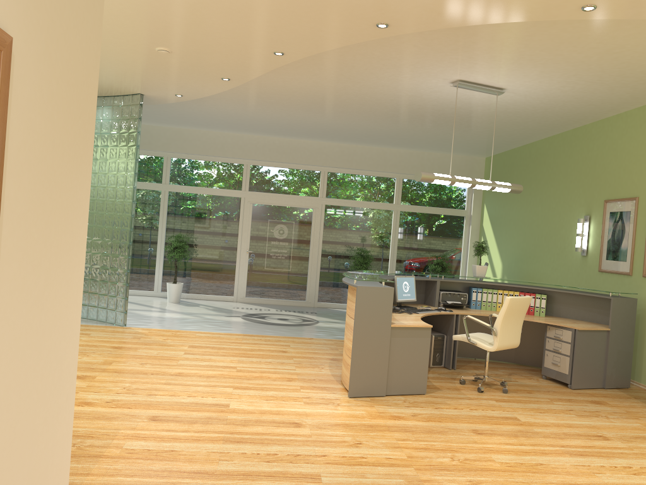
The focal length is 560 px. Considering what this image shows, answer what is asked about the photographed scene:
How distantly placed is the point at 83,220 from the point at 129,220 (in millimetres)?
5392

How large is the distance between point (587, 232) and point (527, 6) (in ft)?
15.8

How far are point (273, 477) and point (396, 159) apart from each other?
9.27m

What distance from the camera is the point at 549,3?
409 centimetres

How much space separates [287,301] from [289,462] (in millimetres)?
8187

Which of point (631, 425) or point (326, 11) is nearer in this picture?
point (326, 11)

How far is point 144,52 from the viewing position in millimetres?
6033

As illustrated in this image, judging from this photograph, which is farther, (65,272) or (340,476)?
(340,476)

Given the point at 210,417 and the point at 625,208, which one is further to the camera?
the point at 625,208

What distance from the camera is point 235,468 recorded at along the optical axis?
11.7 ft

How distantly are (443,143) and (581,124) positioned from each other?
2867mm

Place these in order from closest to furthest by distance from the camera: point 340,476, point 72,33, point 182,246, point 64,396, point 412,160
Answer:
point 72,33 → point 64,396 → point 340,476 → point 182,246 → point 412,160

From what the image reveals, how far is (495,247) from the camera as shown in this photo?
37.1ft

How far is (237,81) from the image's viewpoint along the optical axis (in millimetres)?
6951

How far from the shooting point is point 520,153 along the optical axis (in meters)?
10.5

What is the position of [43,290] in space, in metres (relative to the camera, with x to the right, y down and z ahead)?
(-1.21, 0.21, 2.41)

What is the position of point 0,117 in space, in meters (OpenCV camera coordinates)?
(-1.08, -0.42, 1.87)

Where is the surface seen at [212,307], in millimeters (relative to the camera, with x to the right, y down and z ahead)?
(-2107, 1242, 10645)

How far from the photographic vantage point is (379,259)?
12.1 meters

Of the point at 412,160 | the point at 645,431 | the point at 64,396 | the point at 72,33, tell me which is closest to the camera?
the point at 72,33

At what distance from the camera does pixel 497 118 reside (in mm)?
8442

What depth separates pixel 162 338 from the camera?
7.42m

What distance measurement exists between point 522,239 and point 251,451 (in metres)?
7.66
